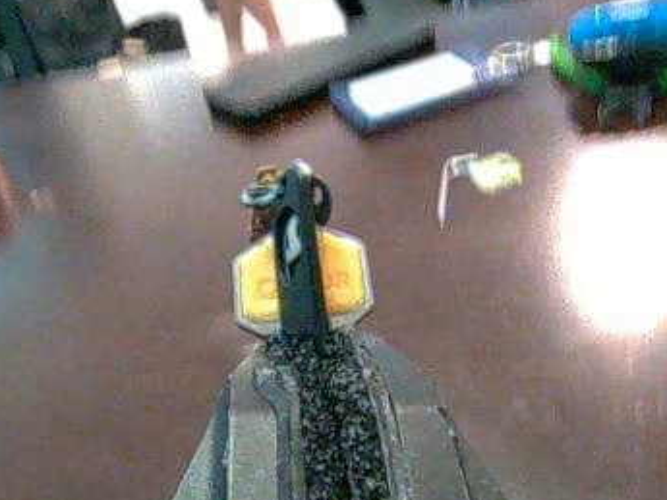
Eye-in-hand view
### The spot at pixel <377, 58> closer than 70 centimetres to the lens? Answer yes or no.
Yes

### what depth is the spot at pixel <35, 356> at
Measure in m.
Approximately 0.318 metres

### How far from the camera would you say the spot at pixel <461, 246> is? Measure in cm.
Approximately 33.0 centimetres

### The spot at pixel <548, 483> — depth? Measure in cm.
Approximately 21.9 centimetres

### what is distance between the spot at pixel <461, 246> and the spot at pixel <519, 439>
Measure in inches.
Approximately 4.4 inches

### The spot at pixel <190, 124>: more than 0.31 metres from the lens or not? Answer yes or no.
Yes

